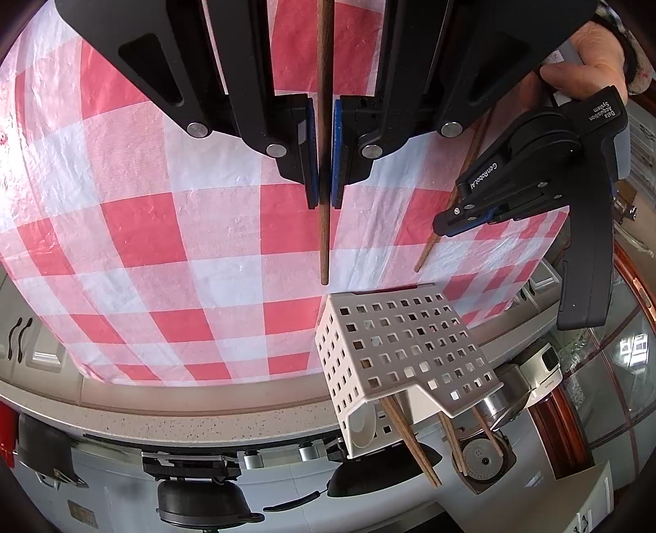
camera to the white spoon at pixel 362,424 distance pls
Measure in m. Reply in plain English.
The camera sees the white spoon at pixel 362,424 at a depth of 0.208 metres.

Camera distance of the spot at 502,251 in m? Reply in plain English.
The distance from the camera to the spot at 502,251 comes out to 0.294 metres.

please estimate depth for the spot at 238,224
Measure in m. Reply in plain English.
The distance between the lens and the spot at 238,224 is 0.162 metres.

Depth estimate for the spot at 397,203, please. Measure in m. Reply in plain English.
The distance between the lens and the spot at 397,203 is 0.187 metres.

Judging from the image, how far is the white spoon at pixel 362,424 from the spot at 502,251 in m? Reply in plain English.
A string stretched from the white spoon at pixel 362,424 to the spot at 502,251 would measure 0.286 metres.

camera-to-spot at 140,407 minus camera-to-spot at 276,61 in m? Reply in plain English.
The additional distance from the camera to the spot at 140,407, beyond the spot at 276,61, is 0.162 metres.

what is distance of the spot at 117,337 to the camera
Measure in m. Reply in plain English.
Seen from the camera, the spot at 117,337 lies at a depth of 0.201 metres.

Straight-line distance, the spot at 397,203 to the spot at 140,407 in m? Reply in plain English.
A string stretched from the spot at 397,203 to the spot at 140,407 would measure 0.439 metres.

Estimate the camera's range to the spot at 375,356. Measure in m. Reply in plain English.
From where the picture was taken, the spot at 375,356 is about 0.196 metres away.

